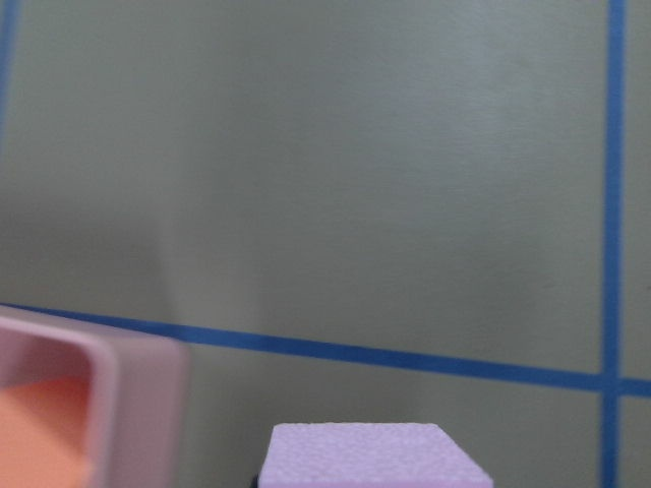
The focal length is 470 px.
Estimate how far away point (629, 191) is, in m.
0.281
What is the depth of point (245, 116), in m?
0.314
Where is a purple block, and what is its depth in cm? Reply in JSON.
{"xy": [310, 454], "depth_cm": 11.2}
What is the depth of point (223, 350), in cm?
29.7
